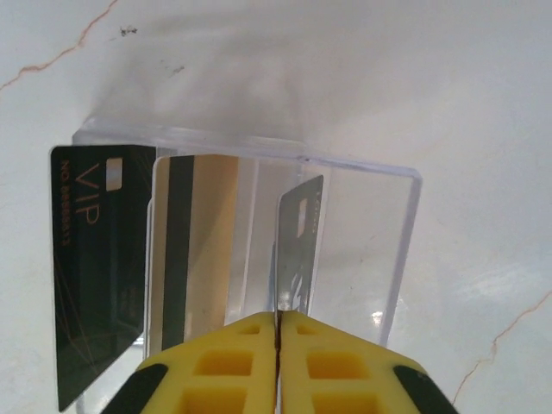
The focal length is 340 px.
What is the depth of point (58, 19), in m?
0.132
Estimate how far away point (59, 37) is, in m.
0.133
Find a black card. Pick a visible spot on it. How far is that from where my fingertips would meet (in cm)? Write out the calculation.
Where the fingertips would meet: pixel (279, 328), depth ≈ 9.4 cm
Black card: pixel (100, 183), depth ≈ 10.9 cm
Ahead = object depth - fingertip depth = 10.9 - 9.4 = 1.5 cm
Right of the fingertips ≈ -5.8 cm
Down from the fingertips ≈ -4.1 cm
Total distance = sqrt(ahead^2 + right^2 + down^2) = sqrt(1.5^2 + (-5.8)^2 + (-4.1)^2) = 7.3 cm
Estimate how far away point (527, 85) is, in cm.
15.0
